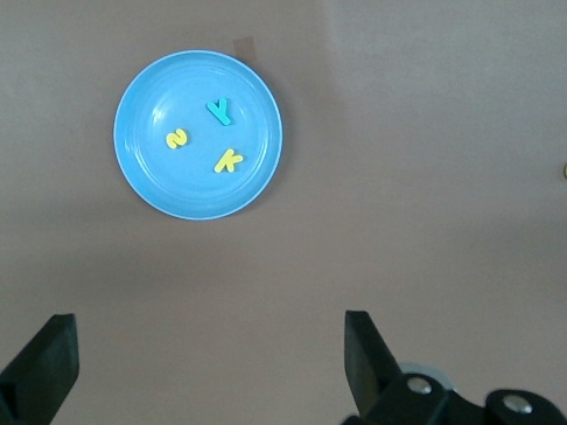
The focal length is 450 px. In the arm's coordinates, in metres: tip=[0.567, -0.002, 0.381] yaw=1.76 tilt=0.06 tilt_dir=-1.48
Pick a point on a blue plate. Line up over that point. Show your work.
Blue plate: pixel (149, 186)
Where the gripper would land: (253, 175)
Error right in the picture ≈ -0.125 m
Error up in the picture ≈ -0.012 m
Picture right, in the arm's axes = (cos(yaw), sin(yaw)) = (cos(1.76), sin(1.76)) = (-0.188, 0.982)
Picture up, in the arm's axes = (-sin(yaw), cos(yaw)) = (-0.982, -0.188)
Move = error right × picture right + error up × picture up = -0.125 × (-0.188, 0.982) + (-0.012) × (-0.982, -0.188) = (0.035, -0.120) m
New position = tip + move = (0.567, -0.002) + (0.035, -0.120) = (0.602, -0.122) m
Distance to move = √(0.035² + (-0.120)²) = 0.125 m
Already lined up (within 0.02 m)? 0.125 ≥ 0.02, so no
